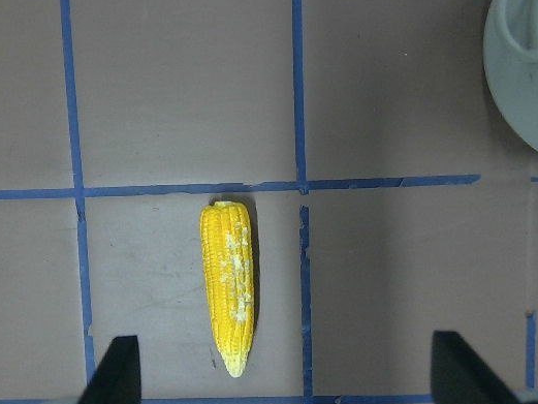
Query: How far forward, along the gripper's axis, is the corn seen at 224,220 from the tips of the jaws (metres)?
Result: I'd say 0.312 metres.
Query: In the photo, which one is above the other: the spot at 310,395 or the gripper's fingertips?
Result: In the photo, the gripper's fingertips are above the spot at 310,395.
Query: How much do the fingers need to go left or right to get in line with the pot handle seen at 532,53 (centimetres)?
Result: Around 20.7 centimetres to the right.
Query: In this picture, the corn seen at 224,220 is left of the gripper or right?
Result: Left, I think.
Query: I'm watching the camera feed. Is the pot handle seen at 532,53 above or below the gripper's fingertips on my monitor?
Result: In the camera image, the pot handle seen at 532,53 is above the gripper's fingertips.
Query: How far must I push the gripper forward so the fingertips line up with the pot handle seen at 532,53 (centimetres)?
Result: Still 22.5 centimetres.
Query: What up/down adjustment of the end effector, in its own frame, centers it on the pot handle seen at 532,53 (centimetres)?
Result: The gripper should go 12.6 centimetres up.
